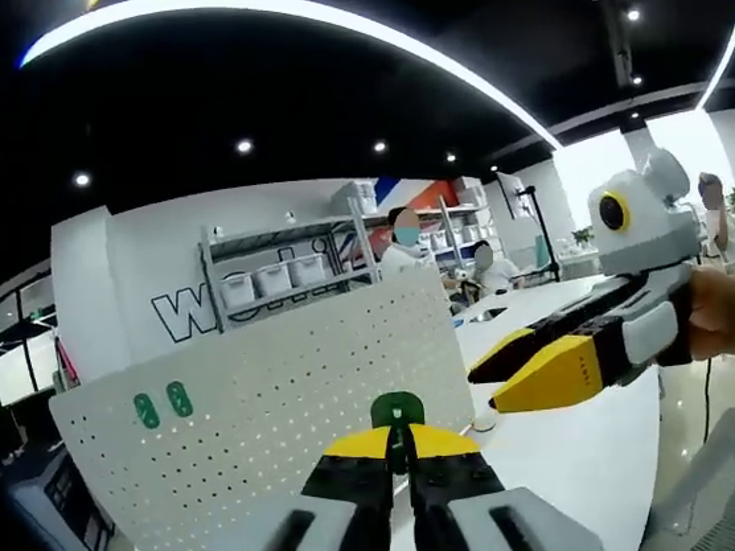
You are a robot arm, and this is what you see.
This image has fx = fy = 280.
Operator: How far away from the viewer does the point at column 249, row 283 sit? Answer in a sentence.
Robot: The camera is separated from the point at column 249, row 283 by 2.12 metres.
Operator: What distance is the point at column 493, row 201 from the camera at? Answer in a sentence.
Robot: From the lens, the point at column 493, row 201 is about 5.43 metres away.
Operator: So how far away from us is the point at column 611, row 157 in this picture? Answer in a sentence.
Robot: By my estimate, the point at column 611, row 157 is 3.41 metres from the camera.
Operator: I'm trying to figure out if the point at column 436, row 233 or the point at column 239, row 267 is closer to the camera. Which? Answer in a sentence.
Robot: Weighing the point at column 436, row 233 against the point at column 239, row 267 for camera distance, the nearer is the point at column 239, row 267.
